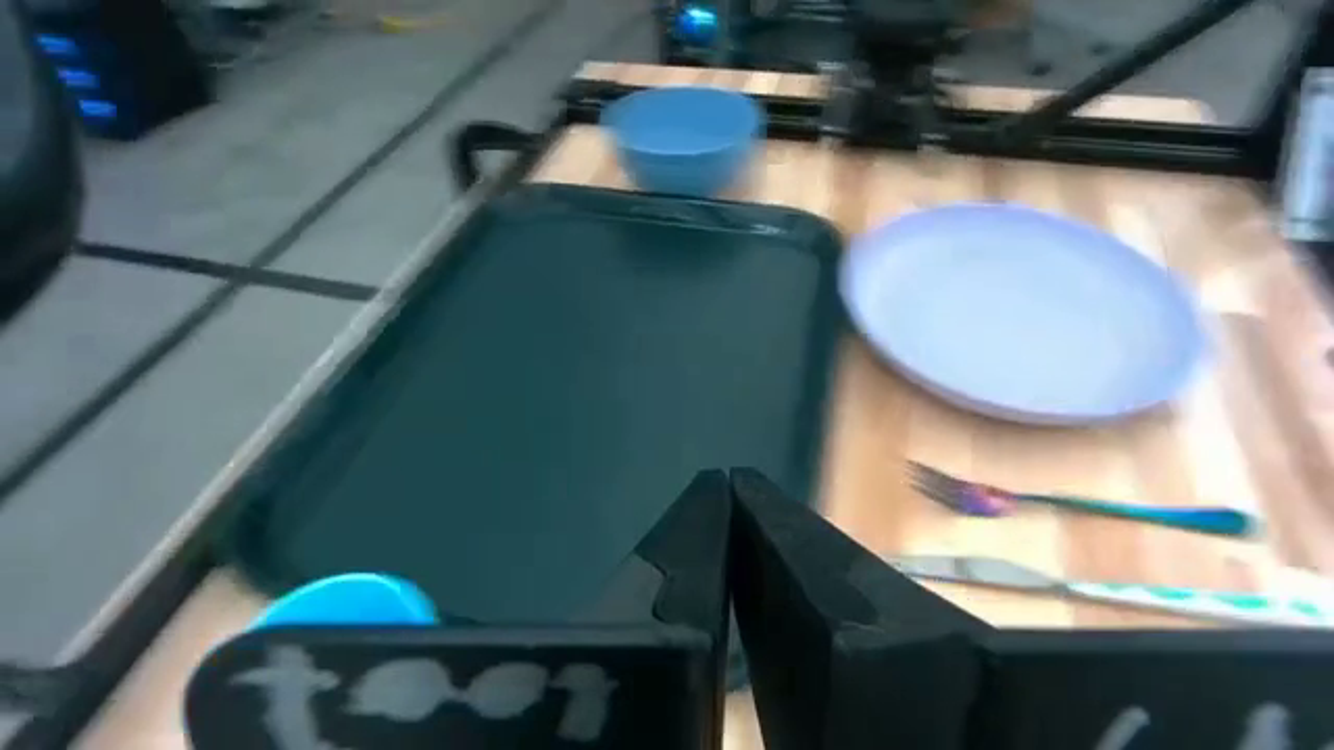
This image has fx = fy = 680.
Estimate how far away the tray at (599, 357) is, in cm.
48.2
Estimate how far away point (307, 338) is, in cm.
184.0
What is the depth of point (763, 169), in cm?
71.6
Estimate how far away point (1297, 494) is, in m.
0.409
